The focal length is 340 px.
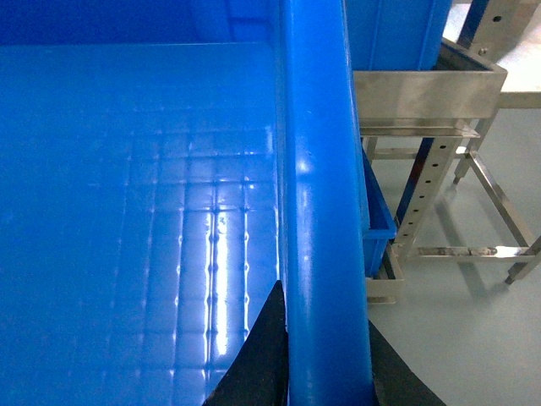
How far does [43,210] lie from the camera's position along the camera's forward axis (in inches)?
9.36

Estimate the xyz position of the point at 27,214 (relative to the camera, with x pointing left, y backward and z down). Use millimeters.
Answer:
(178, -237, 3)

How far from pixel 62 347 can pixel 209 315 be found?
9.3 centimetres

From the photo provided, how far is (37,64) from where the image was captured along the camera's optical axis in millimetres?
275

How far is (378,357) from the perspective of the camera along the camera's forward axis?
66mm

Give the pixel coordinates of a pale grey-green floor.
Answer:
[473, 338]

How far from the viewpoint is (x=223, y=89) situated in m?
0.268

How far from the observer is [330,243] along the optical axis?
7.2cm

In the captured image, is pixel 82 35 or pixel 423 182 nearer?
pixel 82 35

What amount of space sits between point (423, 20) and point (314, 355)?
1.715 feet

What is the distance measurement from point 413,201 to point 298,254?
81.2 centimetres

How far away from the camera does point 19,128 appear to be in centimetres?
25.8

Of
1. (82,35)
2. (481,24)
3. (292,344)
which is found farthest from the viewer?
(481,24)

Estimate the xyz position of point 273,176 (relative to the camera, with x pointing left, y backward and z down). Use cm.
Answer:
(0.3, -24.7, -2.5)

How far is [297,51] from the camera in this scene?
0.085 metres

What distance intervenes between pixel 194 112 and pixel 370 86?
0.358m

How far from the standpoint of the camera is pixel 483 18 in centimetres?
52.0

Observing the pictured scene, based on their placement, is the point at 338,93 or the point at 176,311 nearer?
the point at 338,93
